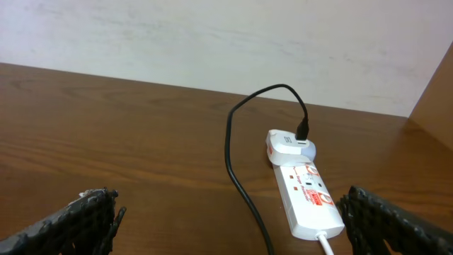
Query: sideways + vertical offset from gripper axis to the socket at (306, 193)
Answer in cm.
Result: 10.4 cm right; 13.0 cm down
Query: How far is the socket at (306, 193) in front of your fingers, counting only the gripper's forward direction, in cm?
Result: around 16.2 cm
